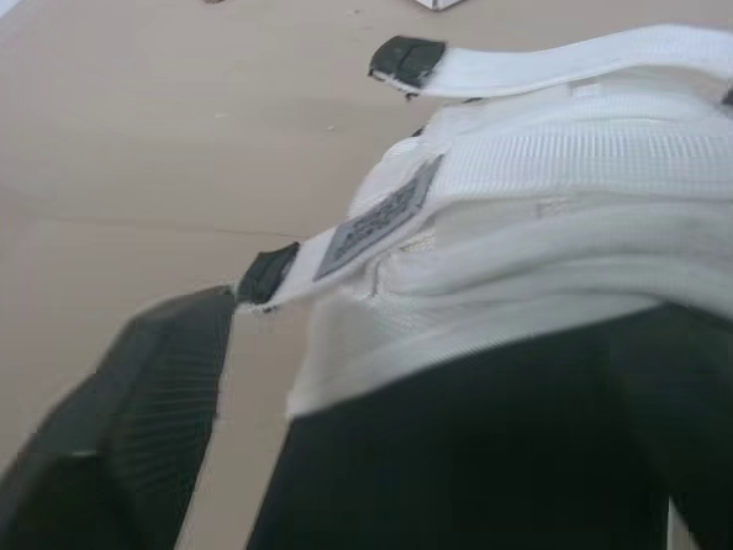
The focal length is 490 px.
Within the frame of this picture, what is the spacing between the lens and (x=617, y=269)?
0.278 ft

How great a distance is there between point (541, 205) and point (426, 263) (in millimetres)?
25

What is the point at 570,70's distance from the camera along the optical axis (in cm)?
11.8

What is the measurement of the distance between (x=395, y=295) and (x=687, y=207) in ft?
0.183

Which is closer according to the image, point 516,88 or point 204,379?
point 204,379

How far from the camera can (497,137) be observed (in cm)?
10.3

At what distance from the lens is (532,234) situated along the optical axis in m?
0.089

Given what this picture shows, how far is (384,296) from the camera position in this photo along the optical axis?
0.347 feet

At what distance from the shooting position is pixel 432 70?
5.52 inches

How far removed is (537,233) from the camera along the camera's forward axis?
0.290 ft

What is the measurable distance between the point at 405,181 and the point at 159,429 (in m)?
0.074

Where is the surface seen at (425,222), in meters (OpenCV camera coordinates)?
(0.012, -0.011, 0.099)

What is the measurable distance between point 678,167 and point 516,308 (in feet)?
0.123

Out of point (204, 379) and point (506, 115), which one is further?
point (506, 115)

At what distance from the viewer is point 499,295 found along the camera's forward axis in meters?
0.095

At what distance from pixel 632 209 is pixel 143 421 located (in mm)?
83

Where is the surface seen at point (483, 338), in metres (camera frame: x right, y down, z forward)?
(0.023, 0.013, 0.097)

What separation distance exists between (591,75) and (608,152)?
34 millimetres

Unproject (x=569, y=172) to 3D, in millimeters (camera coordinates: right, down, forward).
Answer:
(37, -19, 89)

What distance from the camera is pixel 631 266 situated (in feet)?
0.276

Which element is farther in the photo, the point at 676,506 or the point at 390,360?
the point at 390,360
